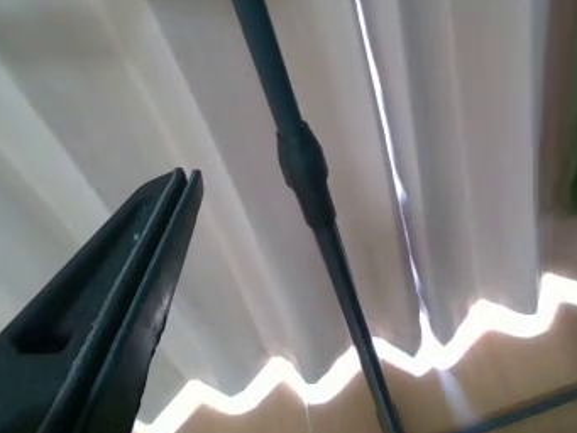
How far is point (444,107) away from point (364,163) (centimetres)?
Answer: 12.1 cm
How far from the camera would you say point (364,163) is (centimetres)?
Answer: 69.6 cm
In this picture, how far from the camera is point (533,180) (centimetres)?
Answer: 76.5 cm
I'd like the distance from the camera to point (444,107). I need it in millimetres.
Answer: 649 mm
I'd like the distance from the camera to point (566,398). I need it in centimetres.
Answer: 95.5 cm
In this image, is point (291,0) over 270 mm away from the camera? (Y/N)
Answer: Y
